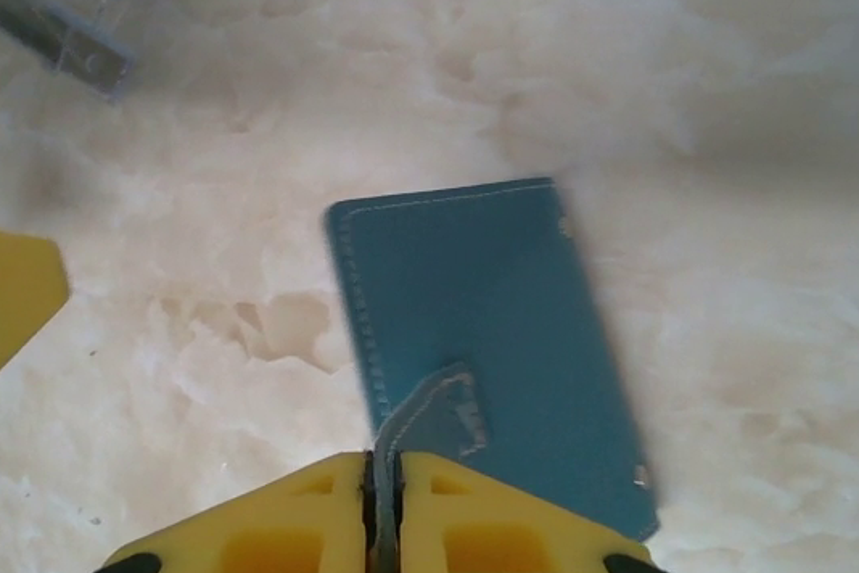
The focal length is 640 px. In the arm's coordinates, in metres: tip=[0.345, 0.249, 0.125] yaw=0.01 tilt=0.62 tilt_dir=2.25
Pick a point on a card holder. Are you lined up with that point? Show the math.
Card holder: at (488, 321)
Going straight down, the gripper lands at: (481, 408)
Error right in the picture ≈ 0.000 m
Error up in the picture ≈ 0.019 m
Picture right, in the arm's axes = (cos(yaw), sin(yaw)) = (cos(0.01), sin(0.01)) = (1.000, 0.010)
Picture up, in the arm's axes = (-sin(yaw), cos(yaw)) = (-0.010, 1.000)
Move = error right × picture right + error up × picture up = 0.000 × (1.000, 0.010) + 0.019 × (-0.010, 1.000) = (0.000, 0.019) m
Target = tip + move = (0.345, 0.249) + (0.000, 0.019) = (0.345, 0.268) m
Length of the move = √(0.000² + 0.019²) = 0.019 m
Lined up (within 0.02 m)? 0.019 < 0.02, so yes
